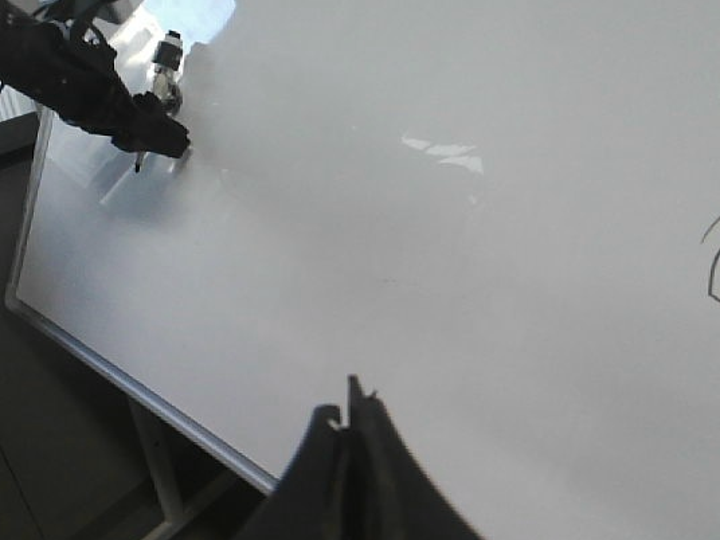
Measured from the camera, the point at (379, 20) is 514 mm away.
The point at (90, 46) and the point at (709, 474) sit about 519 mm from each other.
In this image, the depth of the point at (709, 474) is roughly 368 mm.
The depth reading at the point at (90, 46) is 522 mm.
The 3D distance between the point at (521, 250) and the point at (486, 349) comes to 71 mm.
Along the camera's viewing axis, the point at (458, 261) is 466 mm out.
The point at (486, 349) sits 450 mm from the camera.
